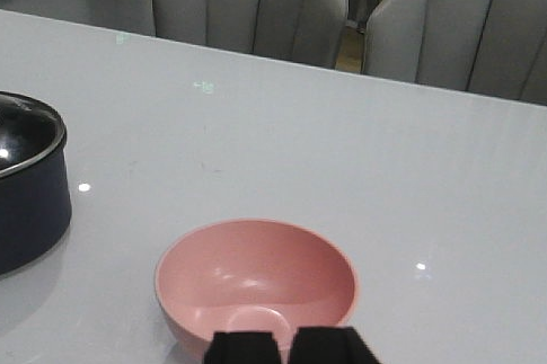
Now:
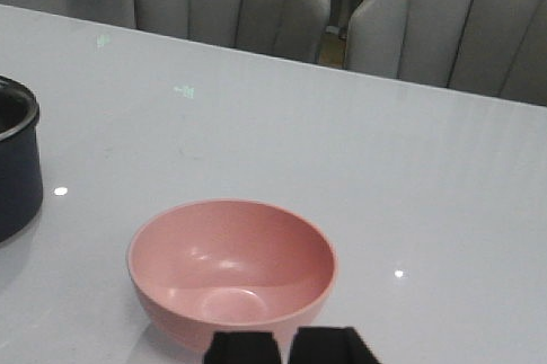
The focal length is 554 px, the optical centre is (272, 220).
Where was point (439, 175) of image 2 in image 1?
[459, 184]
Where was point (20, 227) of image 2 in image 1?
[50, 245]
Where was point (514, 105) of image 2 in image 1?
[535, 108]
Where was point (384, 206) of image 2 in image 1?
[403, 218]
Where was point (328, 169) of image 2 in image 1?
[348, 180]
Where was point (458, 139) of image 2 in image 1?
[478, 145]
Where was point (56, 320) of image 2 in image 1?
[87, 339]
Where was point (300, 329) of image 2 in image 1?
on the gripper
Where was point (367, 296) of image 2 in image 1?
[388, 313]
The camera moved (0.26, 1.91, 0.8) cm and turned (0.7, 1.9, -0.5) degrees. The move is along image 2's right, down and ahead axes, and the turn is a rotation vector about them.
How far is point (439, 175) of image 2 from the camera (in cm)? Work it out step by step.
Match in image 1: (459, 184)
Lens distortion: small
Corrected for the turn = (459, 184) rotated by (-0.7, -1.9, 0.5) degrees = (439, 193)
Disparity in y = 193 - 175 = 18 px
Pixels from centre = 193 - 220 = -27 px
Depth = (focal length × move down - pixels from centre × move ahead) / disparity = (554 × 1.91 - (-27) × 0.8) / 18 = (1058.14 - (-21.6)) / 18 = 1079.74 / 18 = 60.0 cm
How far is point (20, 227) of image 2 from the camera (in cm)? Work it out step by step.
Match in image 1: (50, 245)
Lens distortion: small
Corrected for the turn = (50, 245) rotated by (-0.7, -1.9, 0.5) degrees = (28, 250)
Disparity in y = 250 - 227 = 23 px
Pixels from centre = 250 - 220 = 30 px
Depth = (focal length × move down - pixels from centre × move ahead) / disparity = (554 × 1.91 - 30 × 0.8) / 23 = (1058.14 - 24) / 23 = 1034.14 / 23 = 45.0 cm
